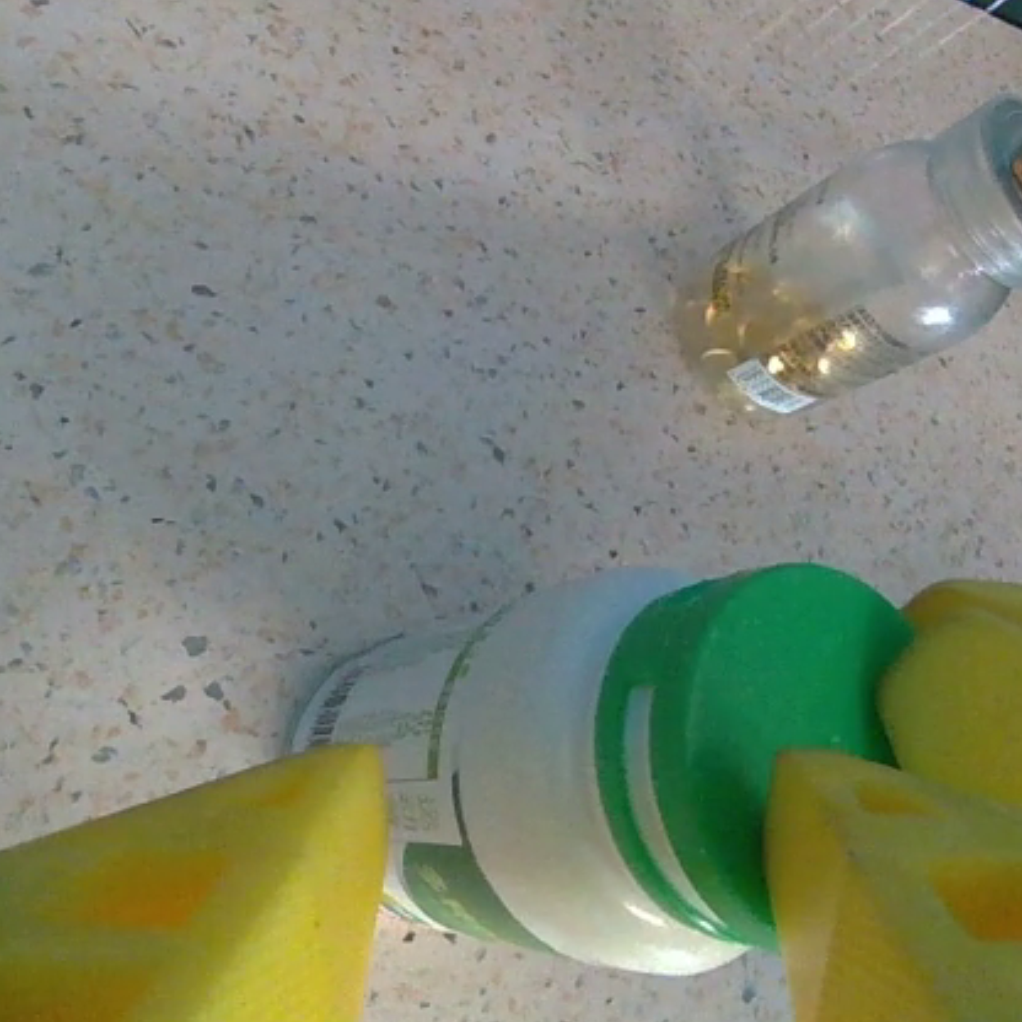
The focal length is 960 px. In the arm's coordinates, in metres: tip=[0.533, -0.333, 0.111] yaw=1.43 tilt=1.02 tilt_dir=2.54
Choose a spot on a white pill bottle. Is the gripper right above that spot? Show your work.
White pill bottle: pixel (512, 782)
Spot straight below the gripper: (254, 817)
Error right in the image ~ 0.006 m
Error up in the image ~ 0.003 m
Image right, in the arm's axes = (cos(yaw), sin(yaw)) = (cos(1.43), sin(1.43)) = (0.140, 0.990)
Image up, in the arm's axes = (-sin(yaw), cos(yaw)) = (-0.990, 0.140)
Move = error right * image right + error up * image up = 0.006 * (0.140, 0.990) + 0.003 * (-0.990, 0.140) = (-0.002, 0.006) m
Goal = tip + move = (0.533, -0.333) + (-0.002, 0.006) = (0.531, -0.327) m
Distance to move = sqrt((-0.002)**2 + 0.006**2) = 0.006 m
Lined up (within 0.02 m)? 0.006 < 0.02, so yes
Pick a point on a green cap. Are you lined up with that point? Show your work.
Green cap: pixel (757, 696)
Spot straight below the gripper: (254, 817)
Error right in the image ~ 0.018 m
Error up in the image ~ 0.011 m
Image right, in the arm's axes = (cos(yaw), sin(yaw)) = (cos(1.43), sin(1.43)) = (0.140, 0.990)
Image up, in the arm's axes = (-sin(yaw), cos(yaw)) = (-0.990, 0.140)
Move = error right * image right + error up * image up = 0.018 * (0.140, 0.990) + 0.011 * (-0.990, 0.140) = (-0.008, 0.019) m
Goal = tip + move = (0.533, -0.333) + (-0.008, 0.019) = (0.525, -0.314) m
Distance to move = sqrt((-0.008)**2 + 0.019**2) = 0.021 m
Lined up (within 0.02 m)? 0.021 >= 0.02, so no
